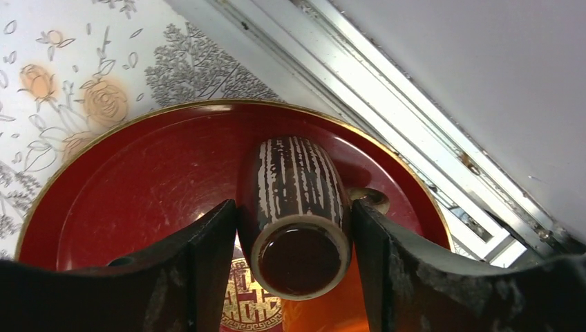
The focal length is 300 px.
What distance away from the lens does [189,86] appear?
0.606 ft

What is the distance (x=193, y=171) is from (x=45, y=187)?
0.082m

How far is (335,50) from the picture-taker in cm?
22.2

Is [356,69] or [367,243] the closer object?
[367,243]

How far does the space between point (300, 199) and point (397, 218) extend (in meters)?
0.125

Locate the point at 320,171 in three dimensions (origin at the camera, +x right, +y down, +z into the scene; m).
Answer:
(0.012, 0.001, 0.138)

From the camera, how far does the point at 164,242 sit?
3.50 inches

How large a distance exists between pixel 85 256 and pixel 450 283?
0.247 metres

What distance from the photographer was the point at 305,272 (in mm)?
119

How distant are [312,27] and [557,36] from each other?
0.525 ft

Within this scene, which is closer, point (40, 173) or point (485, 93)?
point (40, 173)

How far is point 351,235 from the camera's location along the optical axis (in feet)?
0.340

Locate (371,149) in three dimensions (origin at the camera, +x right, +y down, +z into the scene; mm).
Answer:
(46, -13, 184)

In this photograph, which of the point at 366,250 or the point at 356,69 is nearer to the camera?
the point at 366,250

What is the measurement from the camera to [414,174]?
182 millimetres

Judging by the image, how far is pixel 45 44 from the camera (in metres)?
0.173

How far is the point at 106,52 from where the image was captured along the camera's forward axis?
176mm

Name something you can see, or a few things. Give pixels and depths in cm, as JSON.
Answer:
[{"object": "brown striped mug", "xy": [299, 177], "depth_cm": 13.0}, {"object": "red tray", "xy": [138, 200], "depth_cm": 20.2}]
